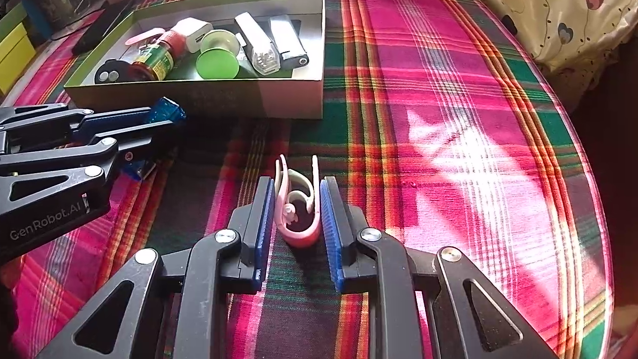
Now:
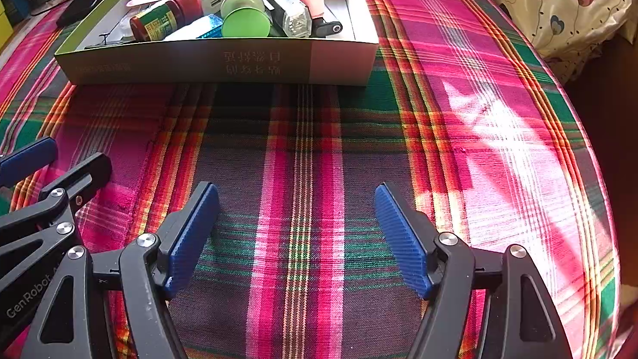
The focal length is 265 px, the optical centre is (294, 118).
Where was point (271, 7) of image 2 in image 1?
[244, 43]
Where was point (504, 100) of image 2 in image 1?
[481, 127]
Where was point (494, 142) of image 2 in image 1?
[456, 175]
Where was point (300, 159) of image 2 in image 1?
[245, 188]
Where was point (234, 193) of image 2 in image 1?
[189, 213]
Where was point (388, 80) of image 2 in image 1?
[345, 112]
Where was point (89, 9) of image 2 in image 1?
[99, 40]
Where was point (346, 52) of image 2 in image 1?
[293, 89]
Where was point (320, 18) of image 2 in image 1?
[287, 52]
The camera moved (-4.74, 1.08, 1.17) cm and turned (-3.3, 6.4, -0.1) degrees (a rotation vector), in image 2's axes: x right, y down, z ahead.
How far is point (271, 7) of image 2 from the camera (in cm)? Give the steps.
In image 1: (244, 43)
Lens distortion: too large to triangulate
Estimated depth ≈ 18.4 cm
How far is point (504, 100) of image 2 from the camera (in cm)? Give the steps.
In image 1: (481, 127)
Lens distortion: too large to triangulate
Estimated depth ≈ 15.7 cm
